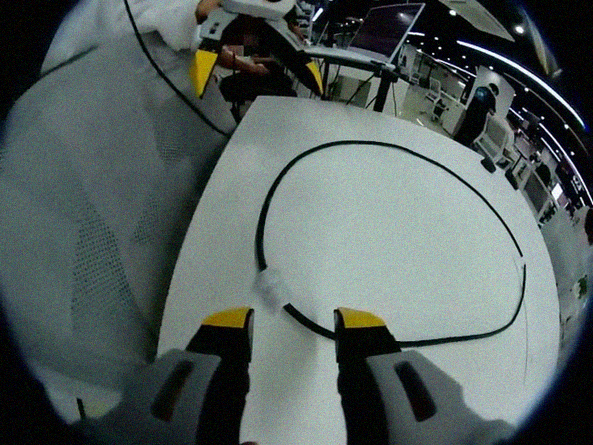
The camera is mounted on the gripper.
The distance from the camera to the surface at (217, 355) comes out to six centimetres.
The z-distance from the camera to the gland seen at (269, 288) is fifteen centimetres.
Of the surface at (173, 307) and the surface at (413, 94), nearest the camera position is the surface at (173, 307).
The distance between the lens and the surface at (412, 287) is seventeen centimetres.
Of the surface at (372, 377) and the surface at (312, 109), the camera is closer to the surface at (372, 377).
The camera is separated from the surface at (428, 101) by two hundred ninety-three centimetres.
